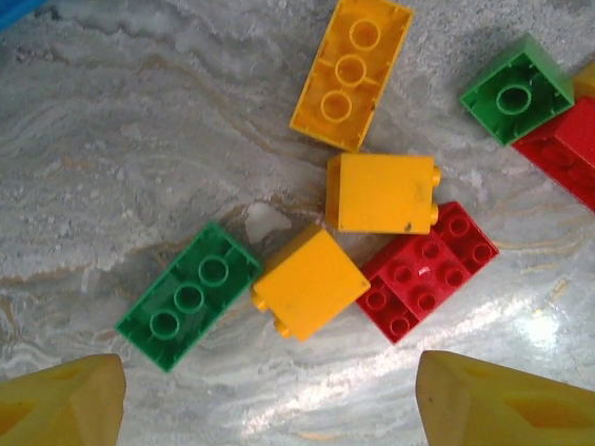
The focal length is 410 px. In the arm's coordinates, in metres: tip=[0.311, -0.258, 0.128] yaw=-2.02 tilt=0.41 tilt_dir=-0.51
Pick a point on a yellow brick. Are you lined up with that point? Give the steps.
Yellow brick: pixel (311, 280)
Where the gripper would land: (264, 299)
Offset right in the picture ≈ 0.019 m
Offset up in the picture ≈ 0.008 m
Picture right, in the arm's axes = (cos(yaw), sin(yaw)) = (cos(-2.02), sin(-2.02)) = (-0.434, -0.901)
Picture up, in the arm's axes = (-sin(yaw), cos(yaw)) = (0.901, -0.434)
Move = offset right · picture right + offset up · picture up = 0.019 · (-0.434, -0.901) + 0.008 · (0.901, -0.434) = (-0.001, -0.021) m
Target = tip + move = (0.311, -0.258) + (-0.001, -0.021) = (0.310, -0.279) m
Distance to move = √((-0.001)² + (-0.021)²) = 0.021 m
Lined up (within 0.02 m)? 0.021 ≥ 0.02, so no
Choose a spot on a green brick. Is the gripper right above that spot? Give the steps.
Green brick: pixel (523, 89)
Where the gripper would land: (264, 299)
Offset right in the picture ≈ 0.111 m
Offset up in the picture ≈ 0.088 m
Picture right, in the arm's axes = (cos(yaw), sin(yaw)) = (cos(-2.02), sin(-2.02)) = (-0.434, -0.901)
Picture up, in the arm's axes = (-sin(yaw), cos(yaw)) = (0.901, -0.434)
Move = offset right · picture right + offset up · picture up = 0.111 · (-0.434, -0.901) + 0.088 · (0.901, -0.434) = (0.031, -0.138) m
Target = tip + move = (0.311, -0.258) + (0.031, -0.138) = (0.342, -0.396) m
Distance to move = √(0.031² + (-0.138)²) = 0.141 m
Lined up (within 0.02 m)? 0.141 ≥ 0.02, so no
